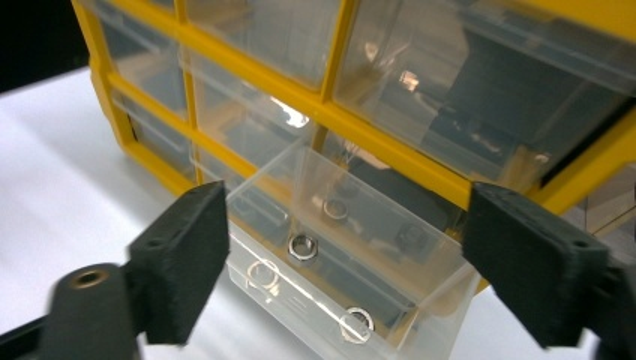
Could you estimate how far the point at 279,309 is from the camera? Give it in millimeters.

179 millimeters

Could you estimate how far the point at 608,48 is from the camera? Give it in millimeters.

104 millimeters

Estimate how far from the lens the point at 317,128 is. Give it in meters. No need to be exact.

0.20 meters

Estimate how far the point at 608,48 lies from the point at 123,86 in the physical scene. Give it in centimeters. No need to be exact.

36 centimeters

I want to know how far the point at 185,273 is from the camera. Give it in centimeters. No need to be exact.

7 centimeters

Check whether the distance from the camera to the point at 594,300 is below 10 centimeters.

yes

